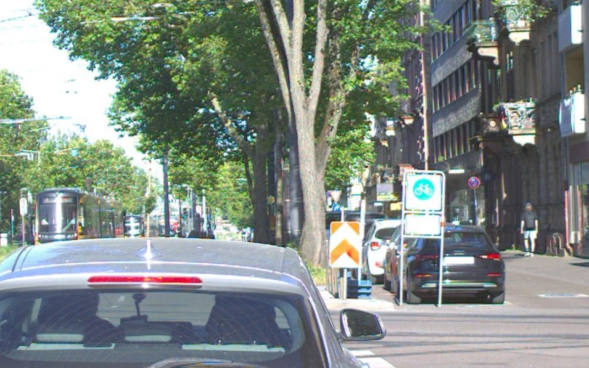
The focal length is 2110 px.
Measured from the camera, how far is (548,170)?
7994 centimetres

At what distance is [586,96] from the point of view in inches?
2671

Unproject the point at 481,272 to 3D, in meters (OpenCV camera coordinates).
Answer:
(3.33, 1.55, 37.53)

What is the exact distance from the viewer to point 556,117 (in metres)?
77.0

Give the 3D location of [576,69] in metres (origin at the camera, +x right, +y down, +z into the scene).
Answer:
(9.62, -3.87, 72.30)

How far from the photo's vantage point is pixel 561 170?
76.7 metres

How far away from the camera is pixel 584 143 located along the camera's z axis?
7009 centimetres

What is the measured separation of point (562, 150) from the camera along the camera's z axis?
251 feet

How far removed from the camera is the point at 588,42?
67.2 meters

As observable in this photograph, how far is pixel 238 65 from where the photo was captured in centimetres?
7445

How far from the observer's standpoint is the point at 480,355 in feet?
71.8
